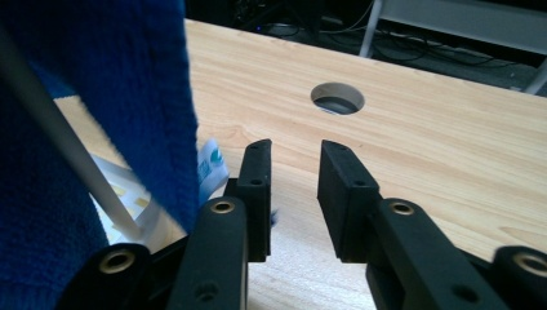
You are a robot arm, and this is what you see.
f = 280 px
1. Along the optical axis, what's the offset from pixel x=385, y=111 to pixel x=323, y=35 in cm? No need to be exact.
146
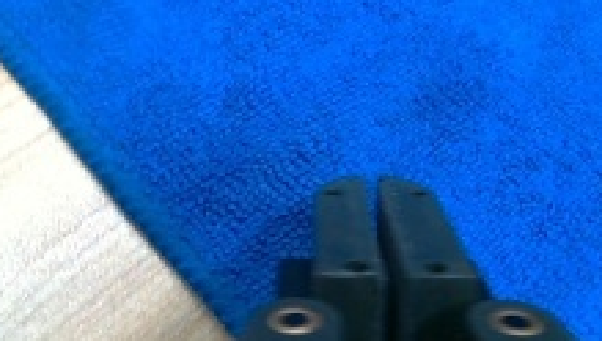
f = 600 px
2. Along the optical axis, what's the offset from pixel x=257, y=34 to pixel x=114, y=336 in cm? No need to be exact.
-3
